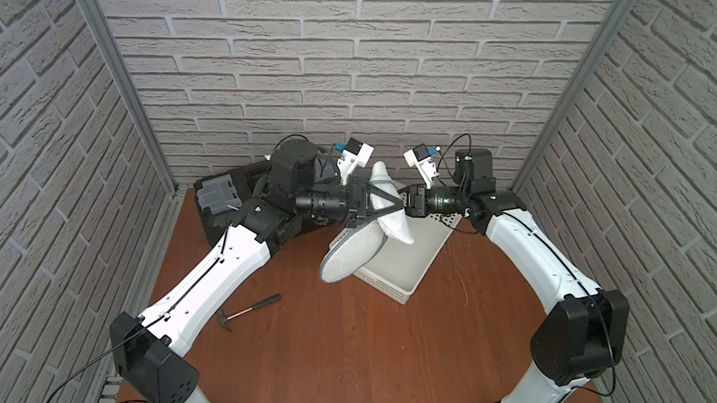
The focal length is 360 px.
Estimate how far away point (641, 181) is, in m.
0.767
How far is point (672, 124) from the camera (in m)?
0.699
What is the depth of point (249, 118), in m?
1.067
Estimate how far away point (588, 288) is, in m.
0.484
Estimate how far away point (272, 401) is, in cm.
80.8
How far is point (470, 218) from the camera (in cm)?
63.6
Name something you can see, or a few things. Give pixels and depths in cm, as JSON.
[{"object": "black handled hammer", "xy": [222, 316], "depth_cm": 92.7}]
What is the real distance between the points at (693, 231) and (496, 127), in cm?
54.7
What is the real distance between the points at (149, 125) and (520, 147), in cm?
113.9
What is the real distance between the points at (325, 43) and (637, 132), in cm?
72.9
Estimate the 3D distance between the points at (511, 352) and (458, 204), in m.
0.462
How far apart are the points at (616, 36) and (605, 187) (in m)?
0.353
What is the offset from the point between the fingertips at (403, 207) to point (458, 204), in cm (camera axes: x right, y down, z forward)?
11.5, -0.8, 5.9
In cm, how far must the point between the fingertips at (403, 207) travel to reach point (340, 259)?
14.5
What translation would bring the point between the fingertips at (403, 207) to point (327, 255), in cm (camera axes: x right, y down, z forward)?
-12.7, 8.4, 3.1
